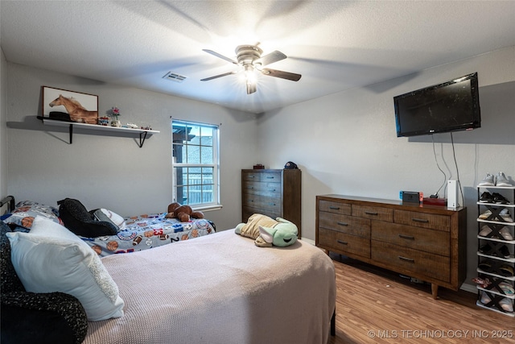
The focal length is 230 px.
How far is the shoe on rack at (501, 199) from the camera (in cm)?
215.8
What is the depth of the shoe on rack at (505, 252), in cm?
214.5
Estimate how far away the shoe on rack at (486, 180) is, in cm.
221.5
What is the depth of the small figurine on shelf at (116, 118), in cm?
315.5
